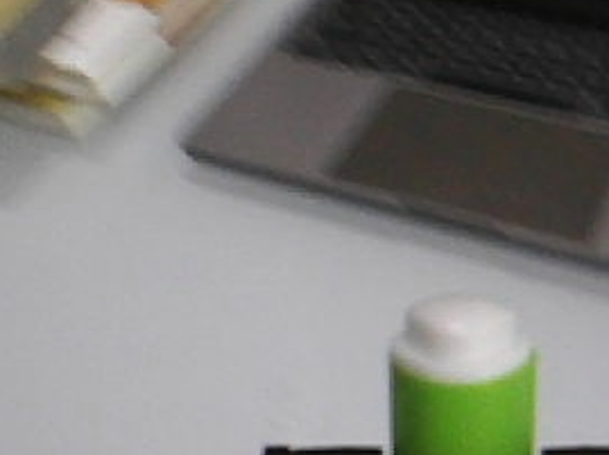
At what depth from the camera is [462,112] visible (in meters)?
0.576

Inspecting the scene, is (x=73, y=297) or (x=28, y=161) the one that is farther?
(x=28, y=161)

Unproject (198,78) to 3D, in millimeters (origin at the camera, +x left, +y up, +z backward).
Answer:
(59, 84, -643)

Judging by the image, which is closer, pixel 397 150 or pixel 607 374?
pixel 607 374

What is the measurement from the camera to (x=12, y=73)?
1.901ft

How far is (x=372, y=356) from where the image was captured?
0.471 metres

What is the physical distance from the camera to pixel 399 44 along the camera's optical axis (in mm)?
628

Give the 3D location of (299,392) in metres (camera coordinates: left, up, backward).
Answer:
(0.002, -0.068, -0.461)

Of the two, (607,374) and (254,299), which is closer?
(607,374)

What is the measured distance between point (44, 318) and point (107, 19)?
7.31 inches

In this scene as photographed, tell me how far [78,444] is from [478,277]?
0.601ft

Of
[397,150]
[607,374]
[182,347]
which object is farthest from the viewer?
[397,150]

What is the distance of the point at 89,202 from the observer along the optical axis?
573mm

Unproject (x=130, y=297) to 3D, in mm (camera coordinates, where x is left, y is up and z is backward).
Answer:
(78, -32, -517)

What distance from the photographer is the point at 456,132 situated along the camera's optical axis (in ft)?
1.851

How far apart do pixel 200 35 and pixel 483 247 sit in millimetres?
251

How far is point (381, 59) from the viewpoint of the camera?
2.031 feet

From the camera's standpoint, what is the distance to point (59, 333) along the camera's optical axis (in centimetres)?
50.5

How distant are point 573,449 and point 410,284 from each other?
39.0cm

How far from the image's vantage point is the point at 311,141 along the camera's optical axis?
22.56 inches

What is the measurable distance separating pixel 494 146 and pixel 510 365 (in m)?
0.458

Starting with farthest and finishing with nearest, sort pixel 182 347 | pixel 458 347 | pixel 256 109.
1. pixel 256 109
2. pixel 182 347
3. pixel 458 347

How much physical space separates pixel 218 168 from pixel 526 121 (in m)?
0.160
